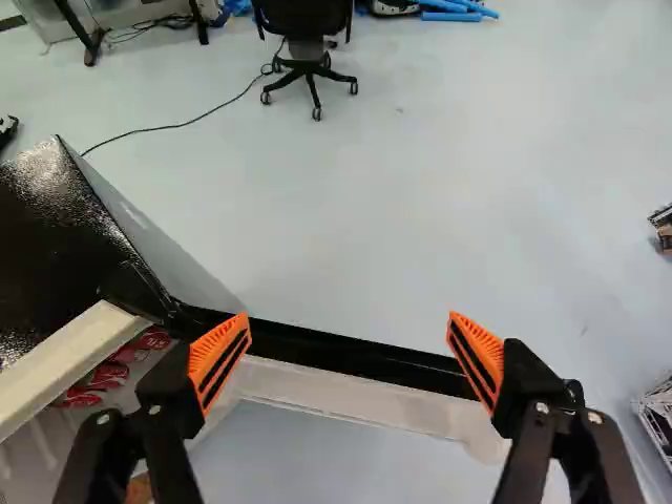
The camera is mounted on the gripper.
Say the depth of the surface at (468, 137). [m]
1.611 m
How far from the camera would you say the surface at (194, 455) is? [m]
0.867 m
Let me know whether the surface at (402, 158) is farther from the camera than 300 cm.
No
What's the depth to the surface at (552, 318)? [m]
1.114 m
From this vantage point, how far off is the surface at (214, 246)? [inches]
48.0 in
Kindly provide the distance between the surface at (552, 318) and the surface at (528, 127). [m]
1.322 m
